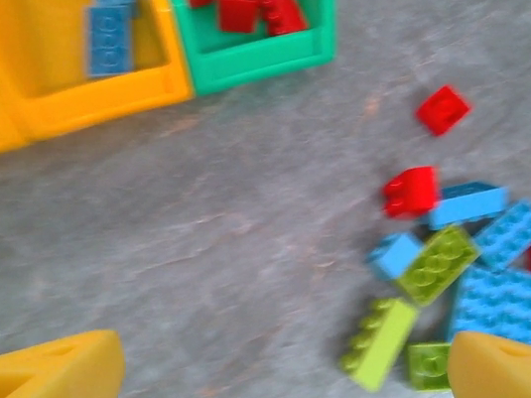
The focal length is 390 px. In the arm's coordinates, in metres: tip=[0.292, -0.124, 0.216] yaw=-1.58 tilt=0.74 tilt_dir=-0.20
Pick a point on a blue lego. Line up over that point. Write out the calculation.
Blue lego: pixel (519, 227)
Where the gripper would land: (242, 325)
Error right in the picture ≈ 0.224 m
Error up in the picture ≈ 0.073 m
Picture right, in the arm's axes = (cos(yaw), sin(yaw)) = (cos(-1.58), sin(-1.58)) = (-0.009, -1.000)
Picture up, in the arm's axes = (-sin(yaw), cos(yaw)) = (1.000, -0.009)
Move = error right * picture right + error up * picture up = 0.224 * (-0.009, -1.000) + 0.073 * (1.000, -0.009) = (0.071, -0.225) m
Target = tip + move = (0.292, -0.124) + (0.071, -0.225) = (0.363, -0.349) m
Distance to move = sqrt(0.071^2 + (-0.225)^2) = 0.236 m
Lined up before moving (within 0.02 m)? 0.236 >= 0.02, so no
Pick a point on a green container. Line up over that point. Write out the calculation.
Green container: pixel (226, 60)
Where the gripper would land: (242, 325)
Error right in the picture ≈ -0.018 m
Error up in the picture ≈ 0.193 m
Picture right, in the arm's axes = (cos(yaw), sin(yaw)) = (cos(-1.58), sin(-1.58)) = (-0.009, -1.000)
Picture up, in the arm's axes = (-sin(yaw), cos(yaw)) = (1.000, -0.009)
Move = error right * picture right + error up * picture up = -0.018 * (-0.009, -1.000) + 0.193 * (1.000, -0.009) = (0.193, 0.016) m
Target = tip + move = (0.292, -0.124) + (0.193, 0.016) = (0.485, -0.108) m
Distance to move = sqrt(0.193^2 + 0.016^2) = 0.194 m
Lined up before moving (within 0.02 m)? 0.194 >= 0.02, so no
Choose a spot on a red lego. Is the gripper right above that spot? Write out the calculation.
Red lego: pixel (445, 108)
Where the gripper would land: (242, 325)
Error right in the picture ≈ 0.170 m
Error up in the picture ≈ 0.177 m
Picture right, in the arm's axes = (cos(yaw), sin(yaw)) = (cos(-1.58), sin(-1.58)) = (-0.009, -1.000)
Picture up, in the arm's axes = (-sin(yaw), cos(yaw)) = (1.000, -0.009)
Move = error right * picture right + error up * picture up = 0.170 * (-0.009, -1.000) + 0.177 * (1.000, -0.009) = (0.175, -0.172) m
Target = tip + move = (0.292, -0.124) + (0.175, -0.172) = (0.467, -0.296) m
Distance to move = sqrt(0.175^2 + (-0.172)^2) = 0.245 m
Lined up (within 0.02 m)? 0.245 >= 0.02, so no
